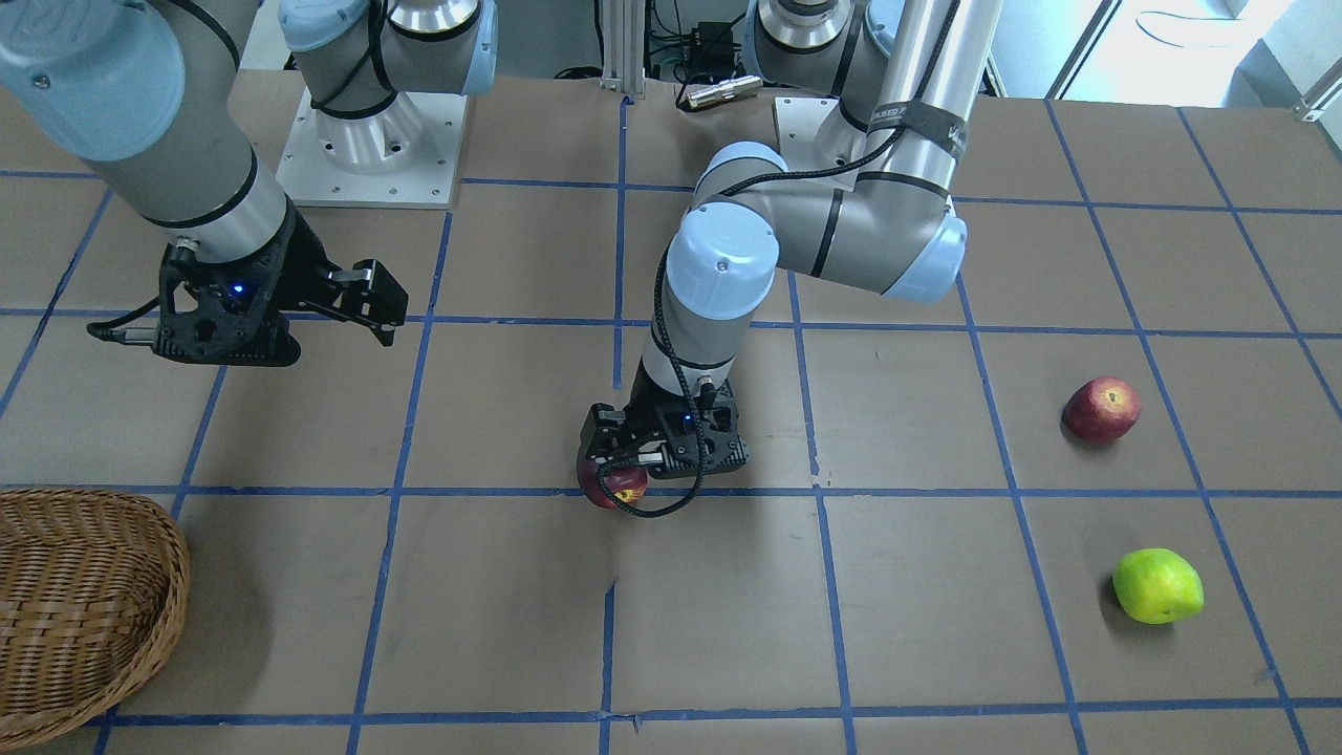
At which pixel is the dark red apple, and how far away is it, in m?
(625, 484), 0.795 m
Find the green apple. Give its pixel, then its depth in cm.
(1154, 586), 75.8 cm
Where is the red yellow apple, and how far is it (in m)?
(1102, 409), 0.869 m
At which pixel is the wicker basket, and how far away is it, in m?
(93, 583), 0.755 m
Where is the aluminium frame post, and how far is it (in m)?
(623, 20), 1.088 m
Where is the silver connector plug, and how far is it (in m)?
(728, 88), 1.183 m
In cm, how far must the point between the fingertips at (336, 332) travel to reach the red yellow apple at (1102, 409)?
84.0
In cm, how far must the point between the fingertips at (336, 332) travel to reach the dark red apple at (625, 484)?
32.8
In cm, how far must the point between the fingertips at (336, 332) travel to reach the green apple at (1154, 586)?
84.1
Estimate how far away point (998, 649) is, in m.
0.78
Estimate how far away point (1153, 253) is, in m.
1.08
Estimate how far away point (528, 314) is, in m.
0.97
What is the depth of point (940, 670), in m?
0.77
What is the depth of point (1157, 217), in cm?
111.3
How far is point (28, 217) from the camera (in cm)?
100.8
